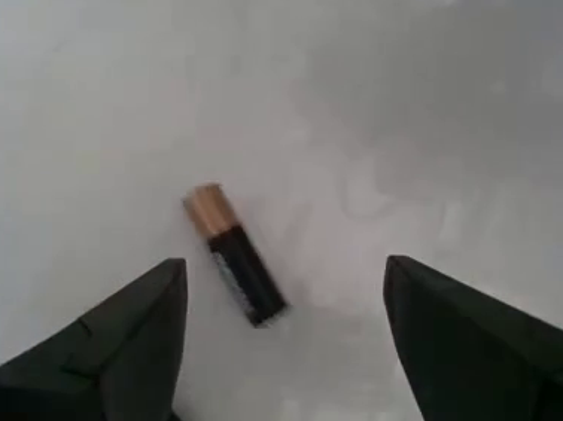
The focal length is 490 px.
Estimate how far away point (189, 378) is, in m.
0.160
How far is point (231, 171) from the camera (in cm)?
17.5
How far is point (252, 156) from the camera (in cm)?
17.6
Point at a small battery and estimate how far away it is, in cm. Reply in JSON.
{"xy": [210, 211], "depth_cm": 16.1}
